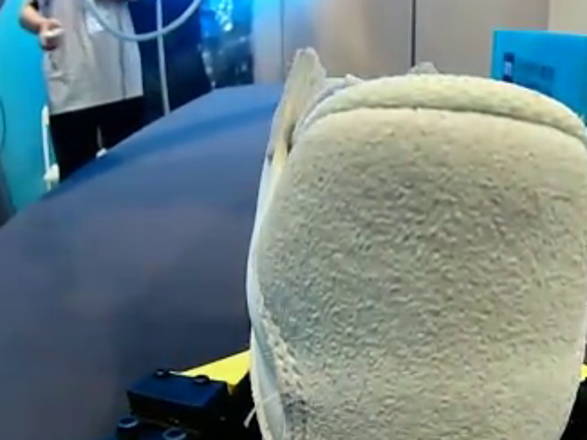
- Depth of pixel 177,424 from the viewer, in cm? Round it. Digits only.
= 7
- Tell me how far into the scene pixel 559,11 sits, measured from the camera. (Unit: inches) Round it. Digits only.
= 50
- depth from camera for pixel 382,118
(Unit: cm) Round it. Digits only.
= 5
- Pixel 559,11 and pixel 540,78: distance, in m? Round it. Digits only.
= 1.46
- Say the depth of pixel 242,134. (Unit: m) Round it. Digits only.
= 0.51
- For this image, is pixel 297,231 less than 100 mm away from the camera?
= yes
